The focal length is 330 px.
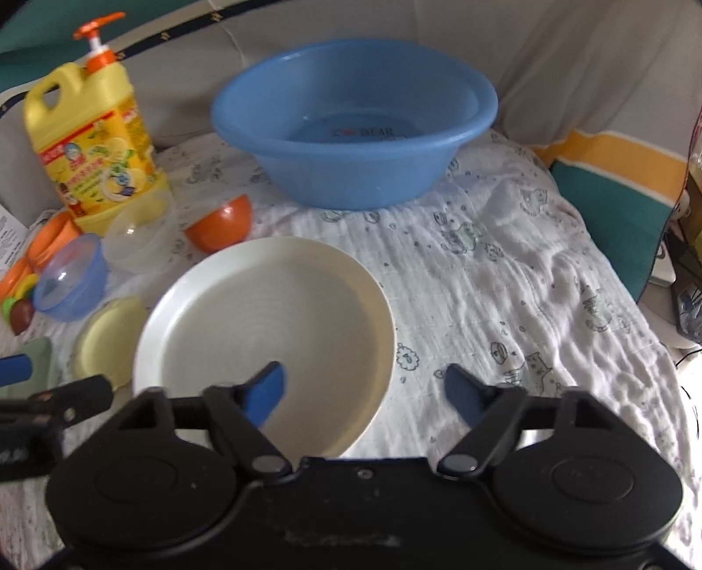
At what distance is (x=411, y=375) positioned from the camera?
0.20 metres

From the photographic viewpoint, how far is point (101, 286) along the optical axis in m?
0.24

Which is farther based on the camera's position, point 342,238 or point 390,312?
point 342,238

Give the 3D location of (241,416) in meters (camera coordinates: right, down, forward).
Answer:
(-0.030, 0.031, 0.072)

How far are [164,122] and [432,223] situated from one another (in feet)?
1.30

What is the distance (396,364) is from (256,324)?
104 mm

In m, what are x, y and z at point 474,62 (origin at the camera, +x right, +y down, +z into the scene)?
(0.146, -0.298, 0.333)

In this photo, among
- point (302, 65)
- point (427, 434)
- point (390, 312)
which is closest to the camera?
point (427, 434)

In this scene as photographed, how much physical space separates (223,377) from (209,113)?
0.36 m

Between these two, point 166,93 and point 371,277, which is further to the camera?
point 166,93

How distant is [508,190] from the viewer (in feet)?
0.96

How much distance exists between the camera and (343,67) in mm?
345

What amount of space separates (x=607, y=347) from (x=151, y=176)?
1.526ft

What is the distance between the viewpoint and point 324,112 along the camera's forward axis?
38.5 centimetres

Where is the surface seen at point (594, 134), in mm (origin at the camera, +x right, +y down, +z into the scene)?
(298, -200, 306)

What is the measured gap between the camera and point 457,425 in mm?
173

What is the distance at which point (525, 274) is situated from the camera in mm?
235

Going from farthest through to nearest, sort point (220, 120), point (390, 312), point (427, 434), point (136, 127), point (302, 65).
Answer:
point (302, 65) > point (136, 127) > point (220, 120) > point (390, 312) > point (427, 434)

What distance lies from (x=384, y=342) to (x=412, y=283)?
58 millimetres

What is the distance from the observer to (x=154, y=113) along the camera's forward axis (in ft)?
1.14

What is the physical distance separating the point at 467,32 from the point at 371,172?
276mm

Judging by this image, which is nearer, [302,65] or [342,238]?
[342,238]

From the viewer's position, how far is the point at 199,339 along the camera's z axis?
8.76 inches
